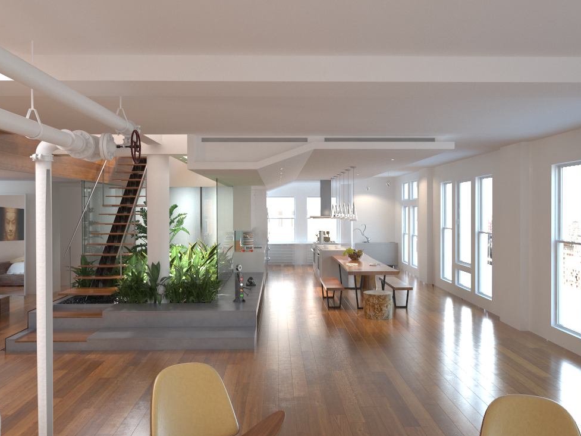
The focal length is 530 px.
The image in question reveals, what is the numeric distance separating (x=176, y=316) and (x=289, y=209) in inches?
387

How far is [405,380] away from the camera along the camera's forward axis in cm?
542

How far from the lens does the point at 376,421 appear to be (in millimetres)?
4379

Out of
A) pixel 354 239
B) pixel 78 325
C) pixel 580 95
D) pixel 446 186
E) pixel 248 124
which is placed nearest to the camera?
pixel 580 95

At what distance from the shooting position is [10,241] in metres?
10.8

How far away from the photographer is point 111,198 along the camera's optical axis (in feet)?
35.6

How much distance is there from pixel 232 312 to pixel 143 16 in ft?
16.4

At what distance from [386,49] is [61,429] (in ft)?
12.5

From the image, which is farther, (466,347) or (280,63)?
(466,347)

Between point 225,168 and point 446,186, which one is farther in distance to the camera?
point 446,186

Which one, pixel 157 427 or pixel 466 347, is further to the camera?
pixel 466 347

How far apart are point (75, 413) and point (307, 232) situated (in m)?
12.5

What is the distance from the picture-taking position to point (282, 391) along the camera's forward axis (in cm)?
511

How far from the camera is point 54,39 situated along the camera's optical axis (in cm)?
321

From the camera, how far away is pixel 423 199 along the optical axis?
41.2 ft

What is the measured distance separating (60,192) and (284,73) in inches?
399

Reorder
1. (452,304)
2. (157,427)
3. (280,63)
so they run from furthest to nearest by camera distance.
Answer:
1. (452,304)
2. (280,63)
3. (157,427)

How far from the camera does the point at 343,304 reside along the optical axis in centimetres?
973

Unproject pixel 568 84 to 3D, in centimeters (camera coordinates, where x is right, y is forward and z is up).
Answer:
(193, 366, 93)

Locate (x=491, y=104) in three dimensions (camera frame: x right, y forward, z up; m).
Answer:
(1.84, 4.81, 1.03)

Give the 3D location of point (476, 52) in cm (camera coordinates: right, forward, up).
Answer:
(123, 350, 110)

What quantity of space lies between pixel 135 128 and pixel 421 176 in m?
9.49

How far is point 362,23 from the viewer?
294 centimetres
